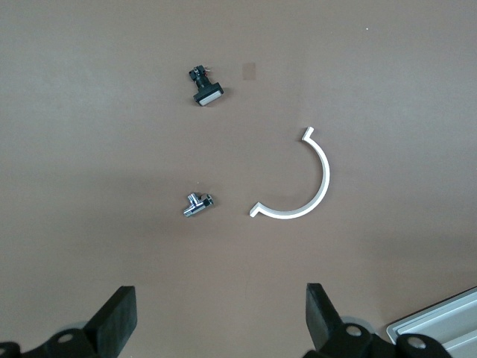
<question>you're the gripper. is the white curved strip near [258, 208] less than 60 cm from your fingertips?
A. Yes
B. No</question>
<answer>A</answer>
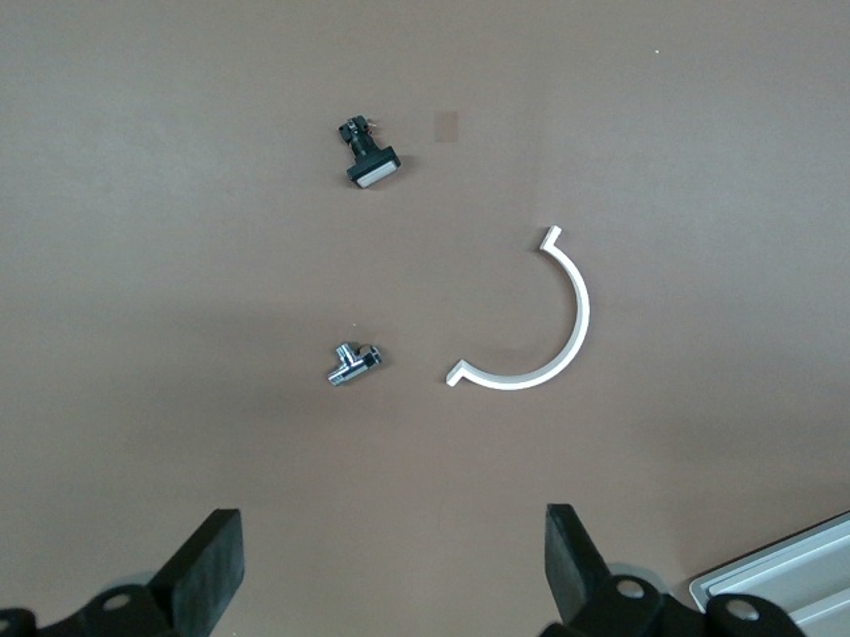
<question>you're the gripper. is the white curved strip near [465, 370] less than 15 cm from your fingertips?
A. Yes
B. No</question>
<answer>B</answer>
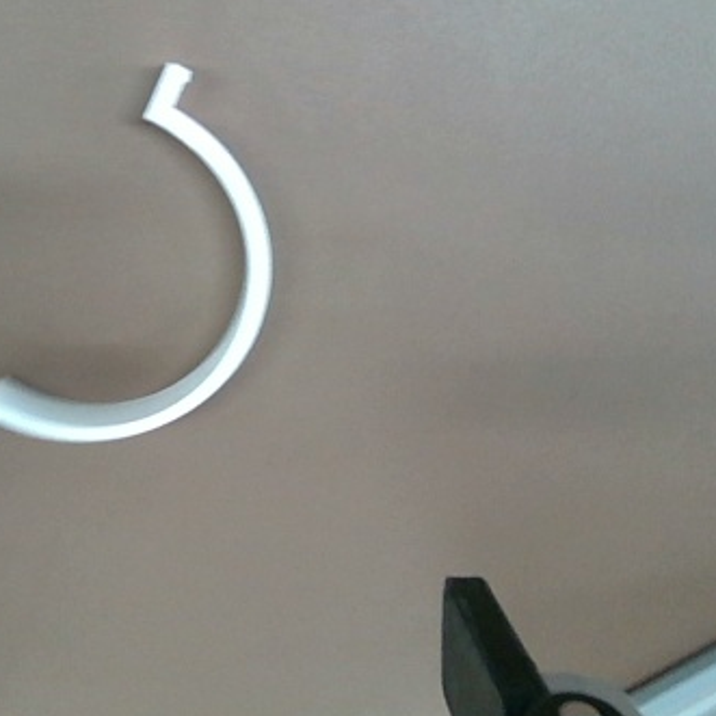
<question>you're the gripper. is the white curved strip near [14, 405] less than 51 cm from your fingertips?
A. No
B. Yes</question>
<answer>B</answer>
